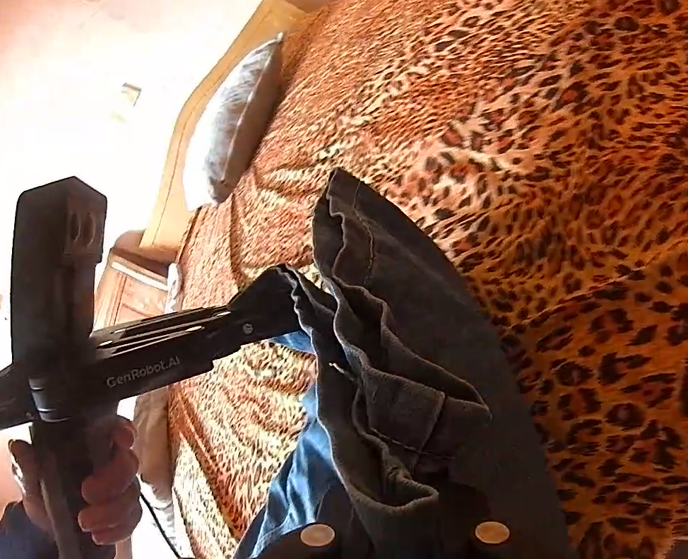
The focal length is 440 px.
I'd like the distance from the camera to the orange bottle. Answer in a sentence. This image doesn't seem to have an orange bottle in it.
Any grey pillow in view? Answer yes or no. Yes.
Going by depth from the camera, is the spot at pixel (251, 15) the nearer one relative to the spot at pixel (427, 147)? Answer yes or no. No.
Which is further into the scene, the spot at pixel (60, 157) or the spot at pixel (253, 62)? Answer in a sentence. As for the spot at pixel (60, 157) and the spot at pixel (253, 62), the farther away is the spot at pixel (60, 157).
